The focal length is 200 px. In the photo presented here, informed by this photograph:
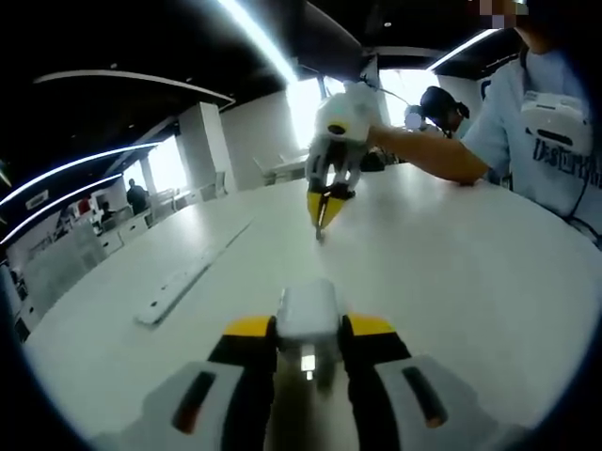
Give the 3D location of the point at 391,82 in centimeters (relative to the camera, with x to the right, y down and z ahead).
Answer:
(218.9, -361.1, 370.6)

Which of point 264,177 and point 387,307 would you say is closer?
point 387,307

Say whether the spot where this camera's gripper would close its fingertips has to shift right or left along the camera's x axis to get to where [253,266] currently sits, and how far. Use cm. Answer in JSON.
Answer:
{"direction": "left", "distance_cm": 6.0}

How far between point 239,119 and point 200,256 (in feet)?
17.075

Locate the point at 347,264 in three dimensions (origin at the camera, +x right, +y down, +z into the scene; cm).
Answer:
(4.3, 4.0, 19.6)

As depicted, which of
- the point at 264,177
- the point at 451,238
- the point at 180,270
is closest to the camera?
the point at 451,238

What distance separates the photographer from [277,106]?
426.4cm

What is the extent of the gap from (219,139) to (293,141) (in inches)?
69.95

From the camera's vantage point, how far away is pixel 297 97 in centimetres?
415.5

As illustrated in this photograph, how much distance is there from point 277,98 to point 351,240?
201.52 inches

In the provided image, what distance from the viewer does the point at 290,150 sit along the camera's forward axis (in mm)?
4612

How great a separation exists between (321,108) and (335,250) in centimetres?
17.3

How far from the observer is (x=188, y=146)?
372.3cm

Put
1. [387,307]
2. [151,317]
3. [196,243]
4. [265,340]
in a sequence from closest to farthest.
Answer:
[265,340] < [387,307] < [151,317] < [196,243]

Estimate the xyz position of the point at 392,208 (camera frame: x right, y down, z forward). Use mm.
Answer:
(146, -28, 309)

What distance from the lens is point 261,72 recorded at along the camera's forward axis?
3313 mm

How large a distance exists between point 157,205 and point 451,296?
268.8 centimetres

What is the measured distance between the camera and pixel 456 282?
4.93 inches

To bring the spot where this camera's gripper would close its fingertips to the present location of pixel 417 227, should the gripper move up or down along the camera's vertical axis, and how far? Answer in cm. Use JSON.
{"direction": "up", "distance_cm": 4.7}

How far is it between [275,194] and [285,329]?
21.79 inches

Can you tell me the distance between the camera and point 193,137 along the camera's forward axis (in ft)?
11.933

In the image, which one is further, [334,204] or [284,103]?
[284,103]

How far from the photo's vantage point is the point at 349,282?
0.169m

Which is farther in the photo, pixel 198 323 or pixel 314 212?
pixel 314 212

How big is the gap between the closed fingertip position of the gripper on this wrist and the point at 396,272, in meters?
0.094

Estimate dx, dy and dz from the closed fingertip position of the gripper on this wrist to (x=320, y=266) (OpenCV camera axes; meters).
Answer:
(0.018, -0.007, 0.080)

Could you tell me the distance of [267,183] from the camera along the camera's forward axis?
269.5cm
